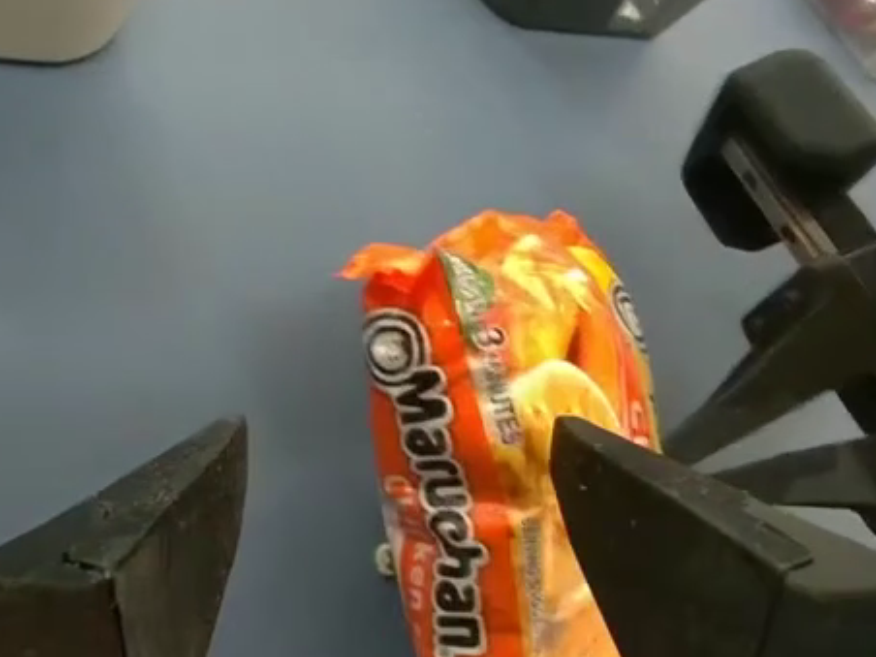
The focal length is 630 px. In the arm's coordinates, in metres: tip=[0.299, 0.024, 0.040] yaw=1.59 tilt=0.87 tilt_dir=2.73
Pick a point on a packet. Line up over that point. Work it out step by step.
Packet: at (506, 444)
Spot straight below the gripper: (384, 451)
Offset right in the image ~ 0.017 m
Offset up in the image ~ 0.000 m
Image right, in the arm's axes = (cos(yaw), sin(yaw)) = (cos(1.59), sin(1.59)) = (-0.019, 1.000)
Image up, in the arm's axes = (-sin(yaw), cos(yaw)) = (-1.000, -0.019)
Move = offset right * image right + offset up * image up = 0.017 * (-0.019, 1.000) + 0.000 * (-1.000, -0.019) = (0.000, 0.017) m
Goal = tip + move = (0.299, 0.024) + (0.000, 0.017) = (0.299, 0.041) m
Length of the move = sqrt(0.000**2 + 0.017**2) = 0.017 m
Lined up before moving (within 0.02 m)? 0.017 < 0.02, so yes
